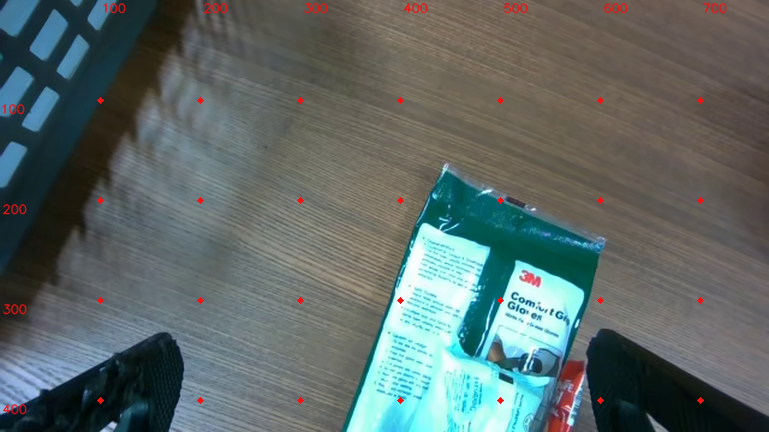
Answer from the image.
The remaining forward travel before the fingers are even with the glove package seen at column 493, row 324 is 13.6 cm.
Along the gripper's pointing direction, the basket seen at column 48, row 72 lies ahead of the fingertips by 17.4 cm.
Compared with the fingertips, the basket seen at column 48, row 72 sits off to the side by 20.2 cm to the left.
